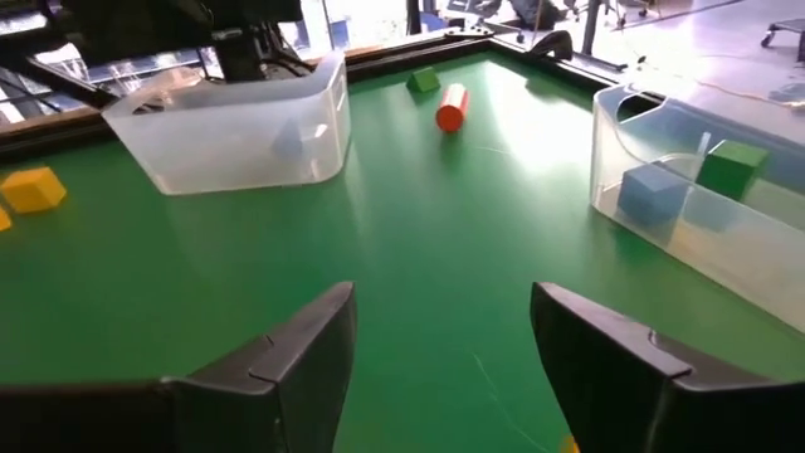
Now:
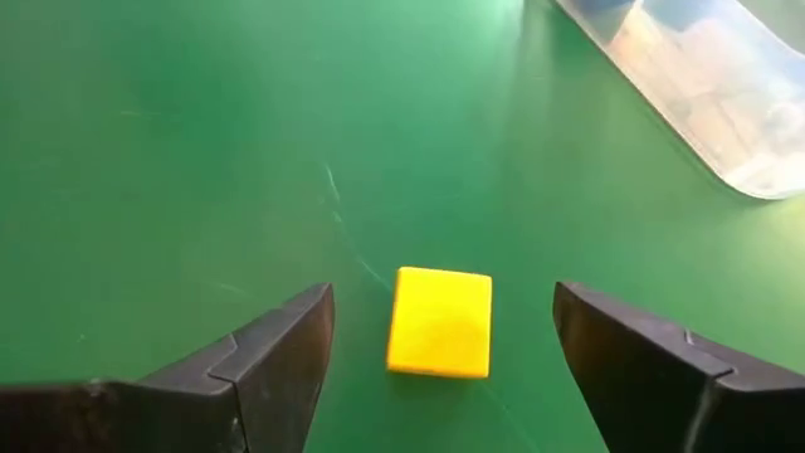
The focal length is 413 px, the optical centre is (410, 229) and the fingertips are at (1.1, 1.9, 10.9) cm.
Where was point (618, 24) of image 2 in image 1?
[670, 233]
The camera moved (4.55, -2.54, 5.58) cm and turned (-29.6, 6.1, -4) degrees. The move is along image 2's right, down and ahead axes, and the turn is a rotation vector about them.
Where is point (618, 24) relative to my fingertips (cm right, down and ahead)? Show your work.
In image 1: (670, 233)
Lens distortion: small
Without the rotation = (670, 233) rotated by (29.6, -6.1, 4) degrees = (646, 26)
Shift in x = 646 - 618 = 28 px
Pixels from centre = 646 - 410 = 236 px
Depth = (focal length * move right - pixels from centre * move ahead) / shift = (413 * 4.55 - 236 * 5.58) / 28 = (1879.15 - 1316.88) / 28 = 562.27 / 28 = 20.1 cm
Right of the camera = (x - centre x) * depth / focal length = (618 - 410) * 20.1 / 413 = 10.1 cm
Down from the camera = (y - centre y) * depth / focal length = (24 - 229) * 20.1 / 413 = -10.0 cm
Offset = (right, down, depth) - fingertips = (10.1, -10.0, 20.1) - (1.1, 1.9, 10.9) = (9.0, -11.9, 9.2) cm
If I closed now, would that point be between the fingertips? no
